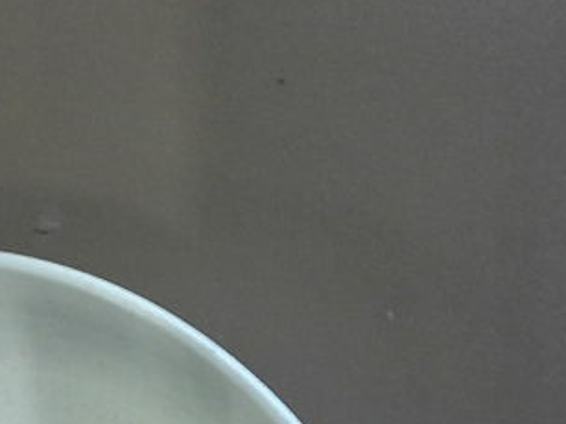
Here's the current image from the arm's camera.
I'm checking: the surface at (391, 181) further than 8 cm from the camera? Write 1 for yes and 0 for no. 1
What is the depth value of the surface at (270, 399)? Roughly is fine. Looks like 18 cm.
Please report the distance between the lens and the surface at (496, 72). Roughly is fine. 17 cm, roughly.
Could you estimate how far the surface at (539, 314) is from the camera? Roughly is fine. It's roughly 17 cm from the lens.
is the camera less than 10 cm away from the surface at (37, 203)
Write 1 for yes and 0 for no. 0
